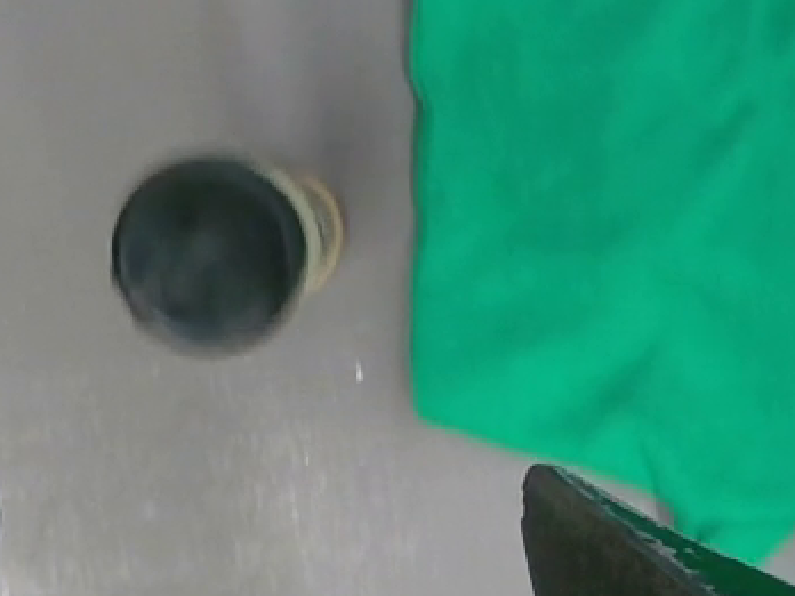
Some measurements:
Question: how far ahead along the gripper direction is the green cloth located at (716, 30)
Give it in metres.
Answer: About 0.136 m

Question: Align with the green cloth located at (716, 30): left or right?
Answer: Right

